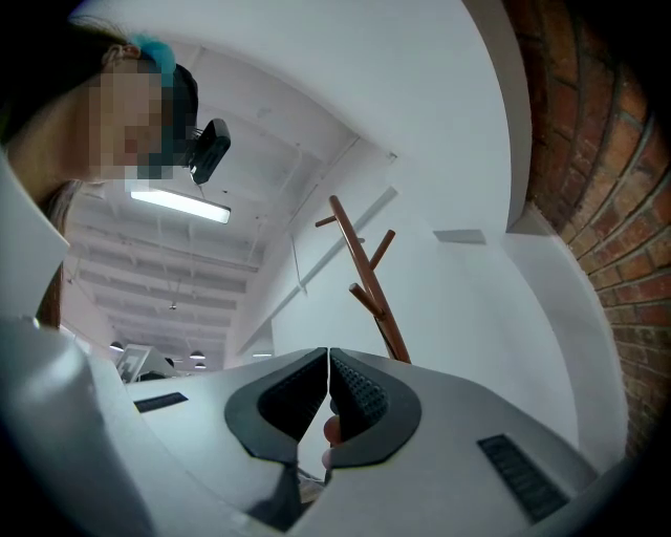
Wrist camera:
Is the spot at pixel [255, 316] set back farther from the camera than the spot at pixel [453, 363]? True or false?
true
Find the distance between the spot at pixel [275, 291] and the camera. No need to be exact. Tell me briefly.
2.0 m or so.
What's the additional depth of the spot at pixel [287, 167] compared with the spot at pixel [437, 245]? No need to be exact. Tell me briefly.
Roughly 0.9 m farther from the camera.
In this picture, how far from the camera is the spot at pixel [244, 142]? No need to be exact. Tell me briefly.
About 1.3 m from the camera.
